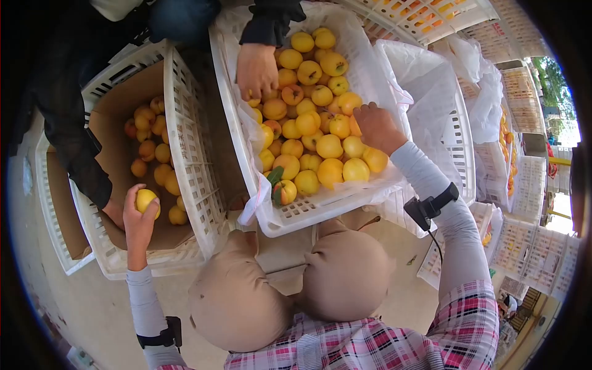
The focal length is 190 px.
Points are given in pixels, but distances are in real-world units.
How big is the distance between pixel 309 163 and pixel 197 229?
1.041 ft

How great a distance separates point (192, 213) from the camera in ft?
0.939

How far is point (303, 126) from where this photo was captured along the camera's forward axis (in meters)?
0.447

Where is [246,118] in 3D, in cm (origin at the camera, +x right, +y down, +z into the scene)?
(-11.1, -15.8, 38.5)

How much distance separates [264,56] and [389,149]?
0.880 feet

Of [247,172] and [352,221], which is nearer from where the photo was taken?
[247,172]

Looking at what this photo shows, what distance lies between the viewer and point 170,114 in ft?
0.835

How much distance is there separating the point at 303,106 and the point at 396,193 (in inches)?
13.62

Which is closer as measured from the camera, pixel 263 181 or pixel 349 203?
pixel 263 181

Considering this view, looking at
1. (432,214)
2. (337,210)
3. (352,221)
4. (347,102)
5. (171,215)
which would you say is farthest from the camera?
(352,221)

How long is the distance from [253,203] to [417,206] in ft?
0.980

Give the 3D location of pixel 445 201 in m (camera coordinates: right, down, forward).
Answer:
(0.242, 0.018, 0.238)

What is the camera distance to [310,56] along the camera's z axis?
447mm

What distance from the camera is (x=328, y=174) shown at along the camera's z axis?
432 millimetres

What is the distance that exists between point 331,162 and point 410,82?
42.7 centimetres

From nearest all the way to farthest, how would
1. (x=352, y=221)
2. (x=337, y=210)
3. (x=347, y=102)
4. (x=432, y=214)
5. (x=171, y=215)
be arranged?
(x=432, y=214) → (x=337, y=210) → (x=347, y=102) → (x=171, y=215) → (x=352, y=221)

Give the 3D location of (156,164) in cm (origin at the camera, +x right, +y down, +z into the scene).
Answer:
(-43.9, -8.0, 46.7)

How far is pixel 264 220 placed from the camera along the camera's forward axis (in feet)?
1.062

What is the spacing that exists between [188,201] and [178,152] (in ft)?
0.281

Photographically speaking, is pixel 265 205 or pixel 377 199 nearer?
pixel 265 205

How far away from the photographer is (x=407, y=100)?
1.070ft

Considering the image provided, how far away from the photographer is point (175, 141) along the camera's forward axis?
0.264 m

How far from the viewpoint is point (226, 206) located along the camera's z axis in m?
0.575
